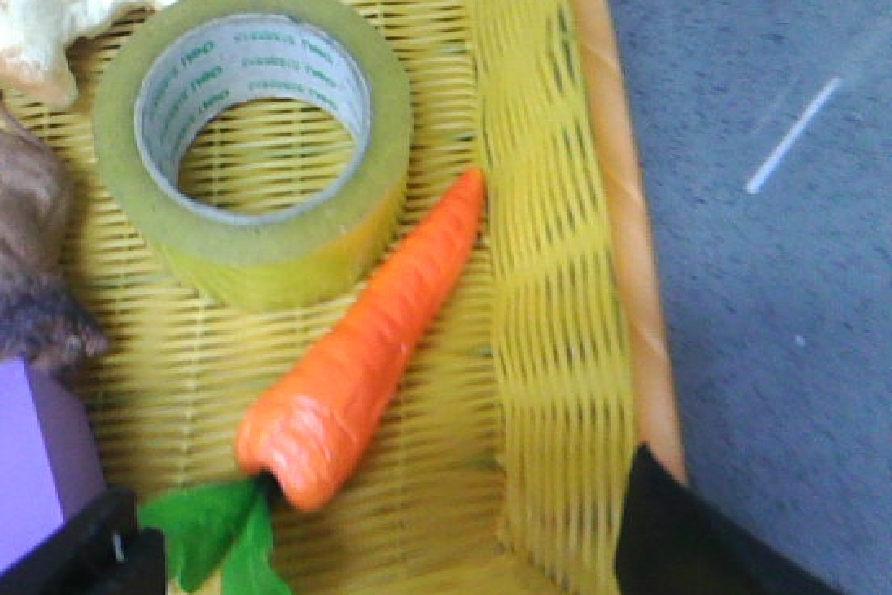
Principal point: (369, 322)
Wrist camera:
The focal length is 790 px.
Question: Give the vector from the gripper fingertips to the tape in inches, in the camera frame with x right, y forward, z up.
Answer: [-2.2, 7.1, 5.3]

